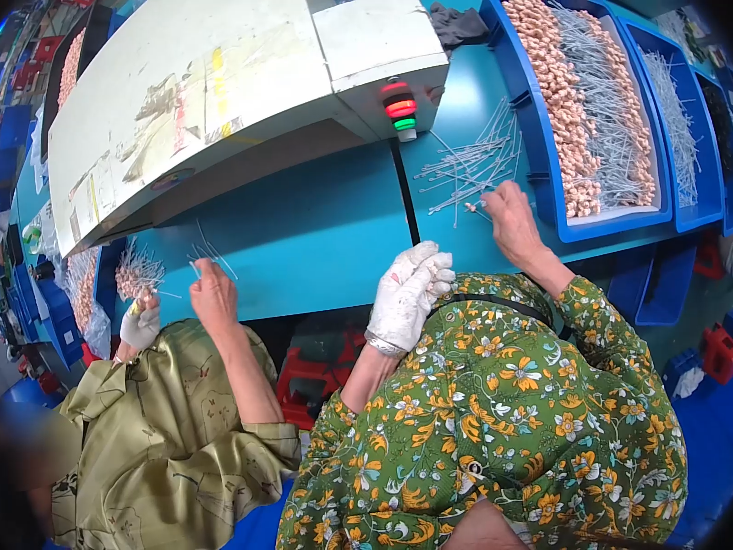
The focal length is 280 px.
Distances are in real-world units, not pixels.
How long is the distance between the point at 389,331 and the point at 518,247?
208 millimetres

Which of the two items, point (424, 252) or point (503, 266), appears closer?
point (424, 252)

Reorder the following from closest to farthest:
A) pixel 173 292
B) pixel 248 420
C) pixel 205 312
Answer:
pixel 248 420, pixel 205 312, pixel 173 292

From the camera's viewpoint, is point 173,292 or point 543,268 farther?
point 173,292

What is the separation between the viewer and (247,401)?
0.360 m

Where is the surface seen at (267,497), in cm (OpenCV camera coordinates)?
(-14.0, 31.9, 29.3)

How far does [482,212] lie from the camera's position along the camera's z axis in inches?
17.31

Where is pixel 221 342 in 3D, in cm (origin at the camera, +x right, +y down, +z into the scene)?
(-22.0, 10.2, 38.2)

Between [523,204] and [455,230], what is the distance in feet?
0.444

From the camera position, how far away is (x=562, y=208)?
12.63 inches

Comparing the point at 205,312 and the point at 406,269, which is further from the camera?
the point at 205,312

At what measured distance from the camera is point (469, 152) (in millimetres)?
414

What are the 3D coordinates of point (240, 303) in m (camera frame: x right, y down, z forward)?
(-0.269, 0.061, 0.561)

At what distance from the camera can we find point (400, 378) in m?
0.260

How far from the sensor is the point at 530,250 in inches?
13.14

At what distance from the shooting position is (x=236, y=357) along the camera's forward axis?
1.242ft

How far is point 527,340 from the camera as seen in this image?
9.14 inches

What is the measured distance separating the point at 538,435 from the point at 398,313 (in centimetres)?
19.2

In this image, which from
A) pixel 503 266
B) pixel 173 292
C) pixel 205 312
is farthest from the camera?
pixel 173 292

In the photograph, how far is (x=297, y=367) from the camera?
1.316m

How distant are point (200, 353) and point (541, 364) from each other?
0.530 meters

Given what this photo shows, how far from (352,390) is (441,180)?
34.6 centimetres

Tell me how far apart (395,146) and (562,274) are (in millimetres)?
320
